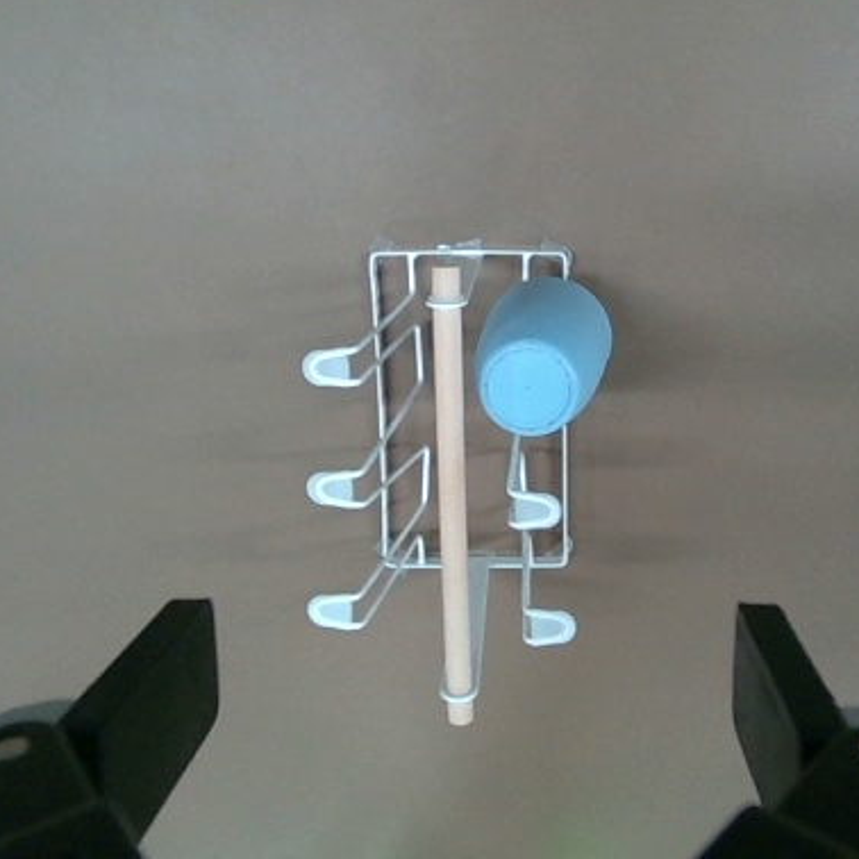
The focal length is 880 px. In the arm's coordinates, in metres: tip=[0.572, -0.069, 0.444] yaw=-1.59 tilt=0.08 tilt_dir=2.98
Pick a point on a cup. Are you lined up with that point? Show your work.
Cup: at (539, 353)
Spot straight below the gripper: (515, 352)
Error right in the picture: about 0.012 m
Error up in the picture: about -0.001 m
Picture right, in the arm's axes = (cos(yaw), sin(yaw)) = (cos(-1.59), sin(-1.59)) = (-0.019, -1.000)
Picture up, in the arm's axes = (-sin(yaw), cos(yaw)) = (1.000, -0.019)
Move = error right * picture right + error up * picture up = 0.012 * (-0.019, -1.000) + (-0.001) * (1.000, -0.019) = (-0.001, -0.012) m
Target = tip + move = (0.572, -0.069) + (-0.001, -0.012) = (0.571, -0.081) m
Length of the move = sqrt((-0.001)^2 + (-0.012)^2) = 0.012 m
Lined up (within 0.02 m)? 0.012 < 0.02, so yes
